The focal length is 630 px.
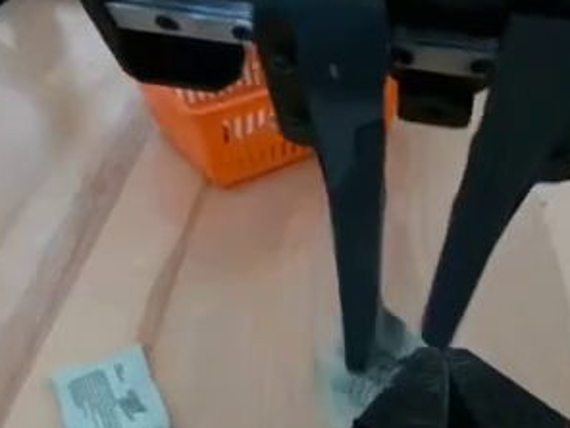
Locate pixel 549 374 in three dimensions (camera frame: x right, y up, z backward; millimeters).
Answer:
(111, -67, -245)

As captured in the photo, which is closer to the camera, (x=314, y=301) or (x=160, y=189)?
(x=314, y=301)

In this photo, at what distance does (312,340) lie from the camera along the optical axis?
27.0 cm

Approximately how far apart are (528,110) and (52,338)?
22.8cm

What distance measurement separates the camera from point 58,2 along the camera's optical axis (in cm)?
59.4

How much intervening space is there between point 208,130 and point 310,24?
0.197 meters

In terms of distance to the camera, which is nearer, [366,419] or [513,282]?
[366,419]

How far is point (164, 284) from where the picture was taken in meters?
0.303

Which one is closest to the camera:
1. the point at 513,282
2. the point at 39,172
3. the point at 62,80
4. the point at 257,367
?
the point at 257,367

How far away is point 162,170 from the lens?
0.378 meters

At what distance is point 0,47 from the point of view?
524 mm

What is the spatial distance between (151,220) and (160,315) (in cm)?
7.0

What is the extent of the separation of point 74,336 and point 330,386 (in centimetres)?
11.4

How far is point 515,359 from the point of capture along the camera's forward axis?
253mm

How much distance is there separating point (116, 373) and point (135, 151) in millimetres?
169

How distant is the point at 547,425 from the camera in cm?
6.9

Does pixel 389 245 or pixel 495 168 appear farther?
pixel 389 245

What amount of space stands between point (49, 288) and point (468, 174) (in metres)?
0.235

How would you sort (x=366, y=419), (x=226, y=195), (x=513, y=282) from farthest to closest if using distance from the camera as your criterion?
(x=226, y=195) → (x=513, y=282) → (x=366, y=419)

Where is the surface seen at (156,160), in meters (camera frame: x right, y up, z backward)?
(-0.073, 0.030, -0.387)

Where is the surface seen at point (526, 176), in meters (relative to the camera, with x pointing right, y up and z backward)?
(0.051, 0.008, -0.127)

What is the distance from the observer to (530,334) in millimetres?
263

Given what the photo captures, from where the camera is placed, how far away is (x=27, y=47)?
20.55 inches
